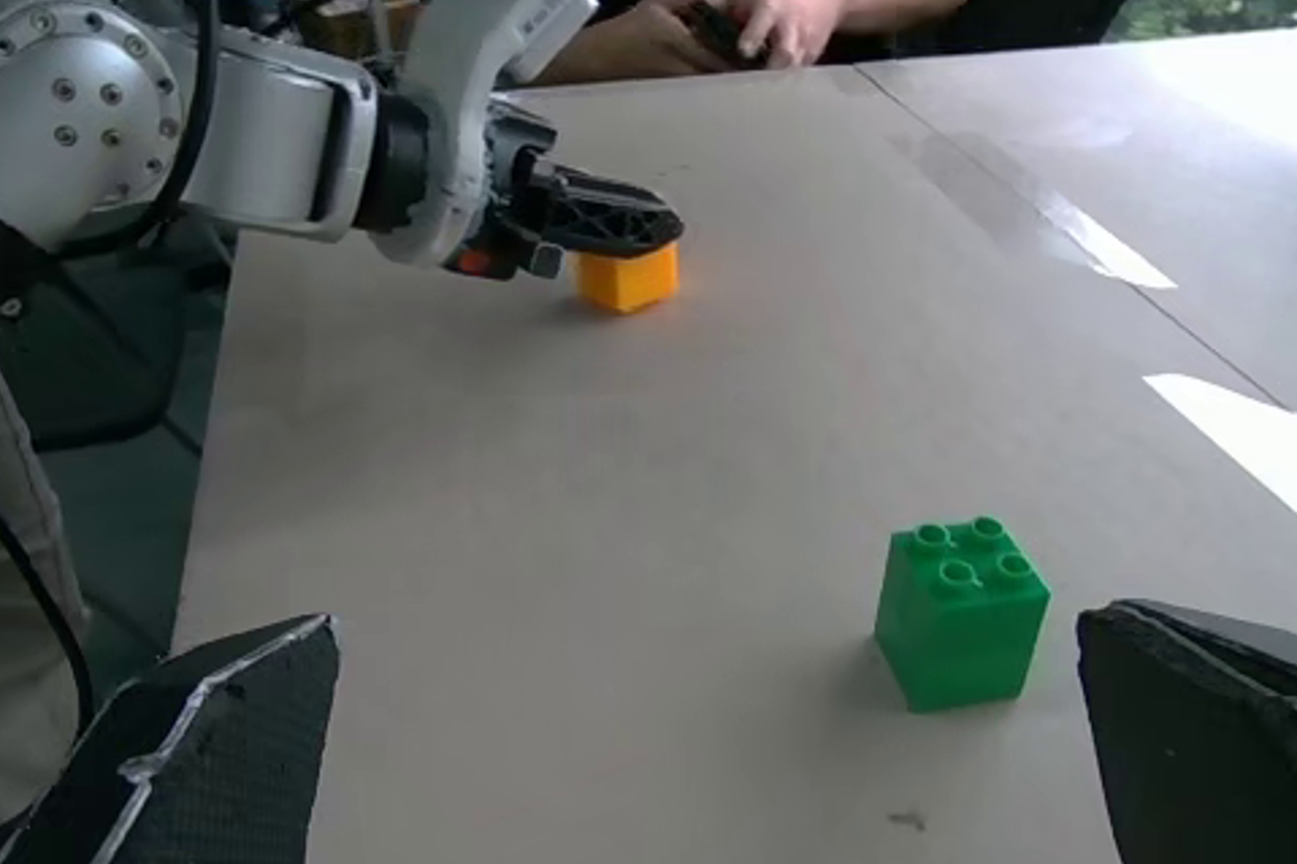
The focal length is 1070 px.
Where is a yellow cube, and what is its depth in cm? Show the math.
Location: (616, 283)
Edges: (578, 288), (677, 274)
Size in pixels = sqrt((677 - 578)^2 + (288 - 274)^2) = 100 px
Physical size: about 4.2 cm
Distance from the camera = focal length * physical size / size in pixels = 1070 * 4.2 / 100 = 44.9 cm
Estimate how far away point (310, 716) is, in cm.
9.3
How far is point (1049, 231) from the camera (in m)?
0.494
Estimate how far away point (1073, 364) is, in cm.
40.2
